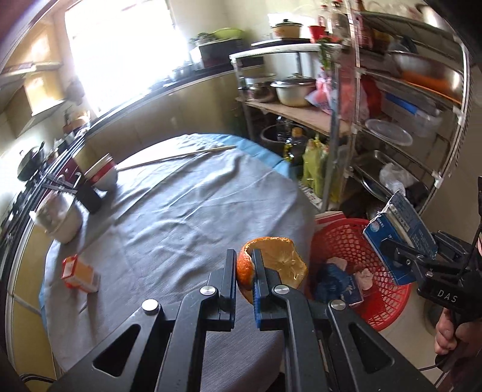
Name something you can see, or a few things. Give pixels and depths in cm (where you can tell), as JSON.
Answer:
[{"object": "small orange-and-white cardboard box", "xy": [79, 274]}, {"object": "lidded container", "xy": [60, 217]}, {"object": "red plastic mesh basket", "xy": [346, 242]}, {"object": "long wooden chopsticks", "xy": [201, 151], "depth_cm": 54.5}]

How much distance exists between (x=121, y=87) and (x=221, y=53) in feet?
3.709

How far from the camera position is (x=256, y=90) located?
0.820m

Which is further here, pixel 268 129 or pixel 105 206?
pixel 268 129

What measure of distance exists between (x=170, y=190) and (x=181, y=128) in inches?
48.14

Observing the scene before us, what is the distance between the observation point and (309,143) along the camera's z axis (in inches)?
29.31

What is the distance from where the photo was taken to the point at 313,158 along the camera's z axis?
0.738m

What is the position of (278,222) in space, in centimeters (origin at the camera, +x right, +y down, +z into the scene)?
(6.4, 2.6, 31.0)

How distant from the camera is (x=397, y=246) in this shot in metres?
0.126

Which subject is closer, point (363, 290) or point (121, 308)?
point (121, 308)

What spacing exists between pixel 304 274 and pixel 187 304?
0.085 metres

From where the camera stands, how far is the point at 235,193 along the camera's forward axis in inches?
15.36

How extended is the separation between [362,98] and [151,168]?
806 mm

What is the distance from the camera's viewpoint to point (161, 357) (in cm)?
5.2

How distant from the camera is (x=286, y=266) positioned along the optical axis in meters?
0.123

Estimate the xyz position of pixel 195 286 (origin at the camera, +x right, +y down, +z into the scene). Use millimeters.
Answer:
(-71, 124, 267)

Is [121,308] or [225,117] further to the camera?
[225,117]

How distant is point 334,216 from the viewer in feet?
1.693
